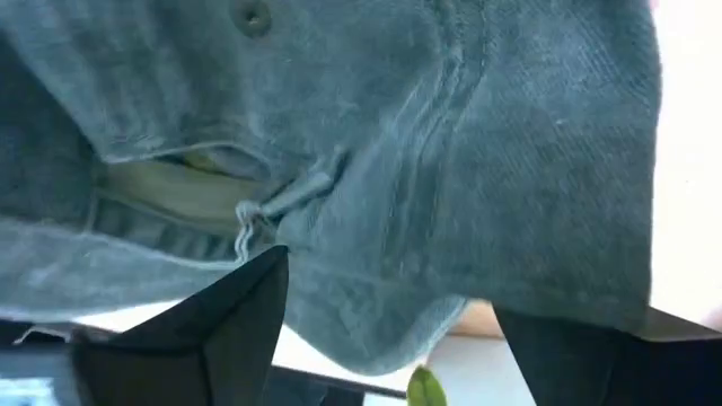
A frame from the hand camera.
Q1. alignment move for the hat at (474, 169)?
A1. 0.7 inches to the right and 1.3 inches up, then it's aligned.

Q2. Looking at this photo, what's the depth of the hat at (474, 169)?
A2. Roughly 3.4 inches from the viewpoint.

